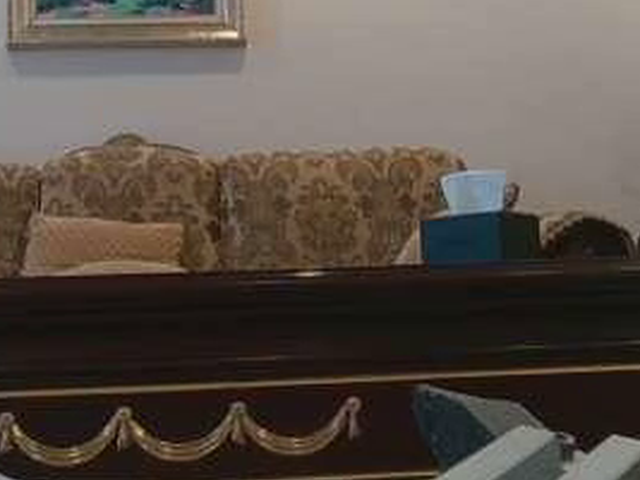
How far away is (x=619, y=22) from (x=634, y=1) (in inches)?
3.93

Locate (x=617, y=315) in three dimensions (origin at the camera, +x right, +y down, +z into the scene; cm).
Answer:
(28.3, 7.2, 98.2)

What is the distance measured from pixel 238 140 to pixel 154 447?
7.627 feet

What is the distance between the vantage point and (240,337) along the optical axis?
90.0 centimetres

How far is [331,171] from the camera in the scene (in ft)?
9.476

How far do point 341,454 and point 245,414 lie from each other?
0.328ft

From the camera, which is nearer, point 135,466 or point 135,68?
point 135,466

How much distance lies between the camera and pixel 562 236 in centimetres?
230.2

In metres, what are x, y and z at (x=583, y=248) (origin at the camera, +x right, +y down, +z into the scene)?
(0.595, 0.016, 2.311)

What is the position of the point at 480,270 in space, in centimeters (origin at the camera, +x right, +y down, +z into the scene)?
(15.0, 2.8, 94.8)

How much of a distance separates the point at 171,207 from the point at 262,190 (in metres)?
0.277

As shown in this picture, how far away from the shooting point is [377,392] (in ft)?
3.061

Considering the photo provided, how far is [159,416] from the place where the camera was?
88.5 cm

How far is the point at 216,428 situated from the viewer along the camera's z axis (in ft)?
2.946

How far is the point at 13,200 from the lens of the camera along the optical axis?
269.0 centimetres

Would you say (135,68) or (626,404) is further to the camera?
(135,68)

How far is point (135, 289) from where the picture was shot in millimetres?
853

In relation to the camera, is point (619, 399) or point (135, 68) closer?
point (619, 399)

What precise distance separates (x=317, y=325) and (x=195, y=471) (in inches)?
7.09

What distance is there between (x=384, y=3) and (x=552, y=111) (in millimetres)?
682

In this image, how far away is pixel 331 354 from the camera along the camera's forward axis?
0.922 meters
